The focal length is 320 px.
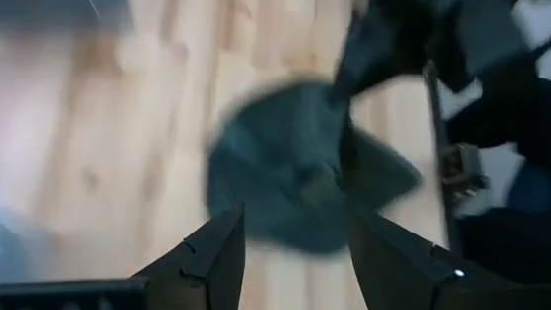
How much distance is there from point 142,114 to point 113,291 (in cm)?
41.8

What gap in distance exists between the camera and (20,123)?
381 mm

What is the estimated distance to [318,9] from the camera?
1.790 ft

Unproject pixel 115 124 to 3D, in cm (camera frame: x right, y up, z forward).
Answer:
(-20.4, 3.8, 40.6)

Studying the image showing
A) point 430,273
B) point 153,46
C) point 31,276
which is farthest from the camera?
point 153,46

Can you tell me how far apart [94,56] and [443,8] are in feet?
1.37

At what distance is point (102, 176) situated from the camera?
1.240ft

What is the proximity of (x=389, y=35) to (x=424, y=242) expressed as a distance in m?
0.21

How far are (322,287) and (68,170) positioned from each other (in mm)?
332

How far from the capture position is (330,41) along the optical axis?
52.1 cm

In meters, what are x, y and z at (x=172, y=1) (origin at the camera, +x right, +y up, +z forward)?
(-0.157, 0.233, 0.489)

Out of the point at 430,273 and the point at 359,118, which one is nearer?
the point at 430,273

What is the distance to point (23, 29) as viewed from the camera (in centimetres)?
40.5

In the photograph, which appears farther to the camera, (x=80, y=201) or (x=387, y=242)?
(x=80, y=201)

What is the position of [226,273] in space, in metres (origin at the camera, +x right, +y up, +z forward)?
(-0.012, -0.028, 0.076)

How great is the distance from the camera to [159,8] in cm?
48.0

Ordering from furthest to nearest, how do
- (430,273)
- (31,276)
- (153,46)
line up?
(153,46) > (31,276) > (430,273)

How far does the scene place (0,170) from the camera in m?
0.36

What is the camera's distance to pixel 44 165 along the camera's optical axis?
369 millimetres

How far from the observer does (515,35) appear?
21.3 cm

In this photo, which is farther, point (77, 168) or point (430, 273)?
point (77, 168)

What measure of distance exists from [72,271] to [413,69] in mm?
389
